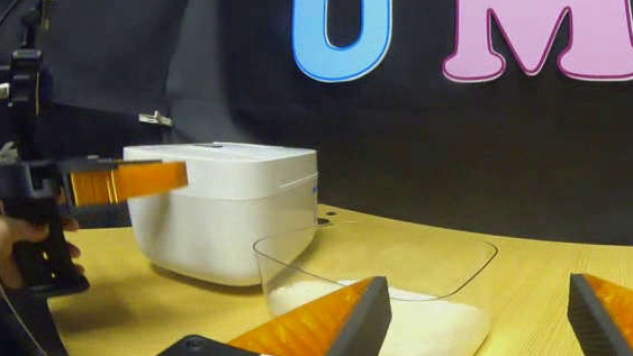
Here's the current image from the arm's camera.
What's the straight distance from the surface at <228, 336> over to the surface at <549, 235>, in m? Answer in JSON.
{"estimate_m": 0.578}
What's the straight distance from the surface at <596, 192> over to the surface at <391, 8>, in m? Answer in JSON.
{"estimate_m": 0.563}
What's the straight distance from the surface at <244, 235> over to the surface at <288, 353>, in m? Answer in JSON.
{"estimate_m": 0.341}
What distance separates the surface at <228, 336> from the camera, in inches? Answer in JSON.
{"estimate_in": 14.4}
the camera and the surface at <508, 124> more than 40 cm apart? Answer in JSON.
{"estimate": true}
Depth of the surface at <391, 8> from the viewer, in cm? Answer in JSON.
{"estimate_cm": 63.2}
